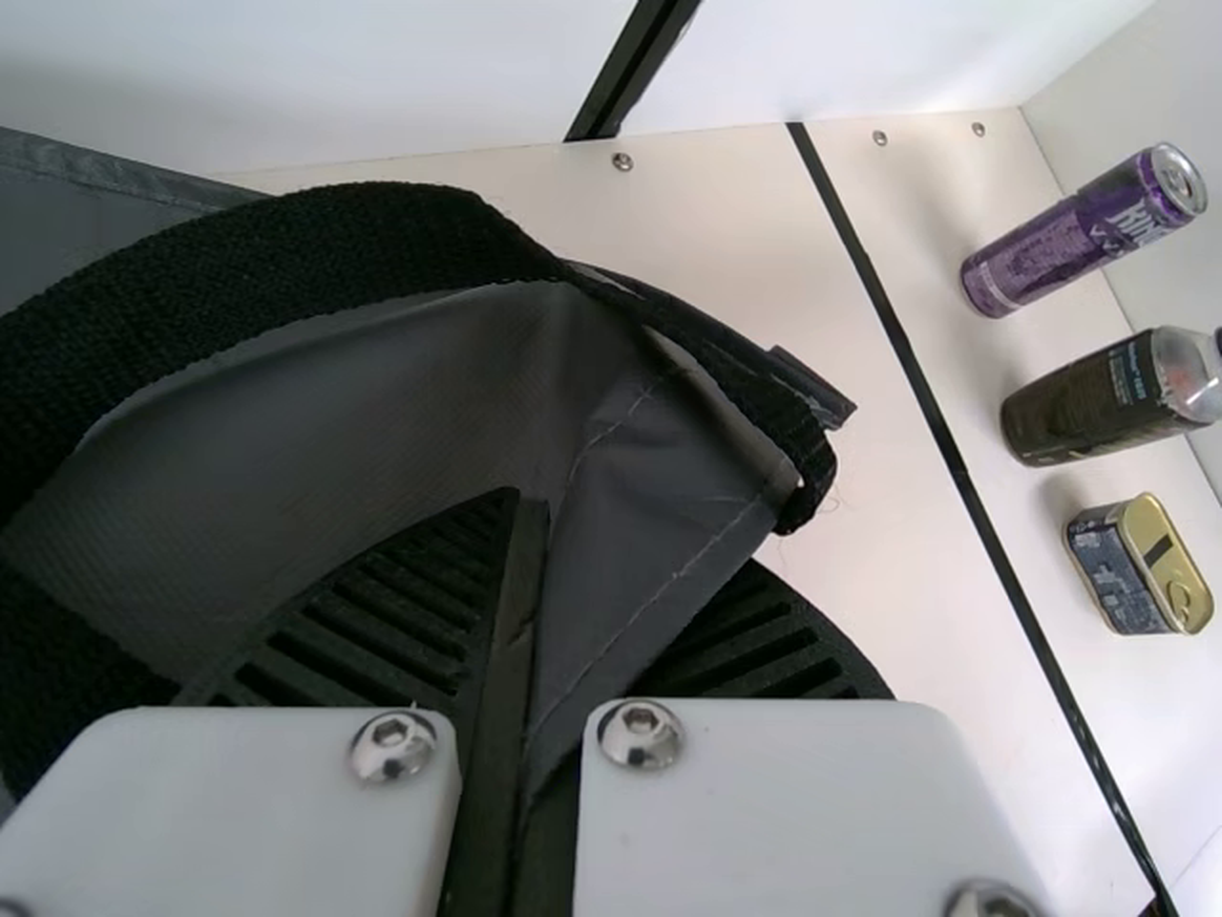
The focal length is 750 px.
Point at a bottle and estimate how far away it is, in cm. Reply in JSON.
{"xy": [1152, 386], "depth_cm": 47.0}
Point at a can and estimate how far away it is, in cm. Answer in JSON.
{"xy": [1152, 195], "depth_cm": 47.2}
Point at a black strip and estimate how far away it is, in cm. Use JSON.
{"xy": [634, 52], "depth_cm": 42.0}
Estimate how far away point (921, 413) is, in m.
0.536
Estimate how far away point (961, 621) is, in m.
0.494
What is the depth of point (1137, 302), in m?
0.679
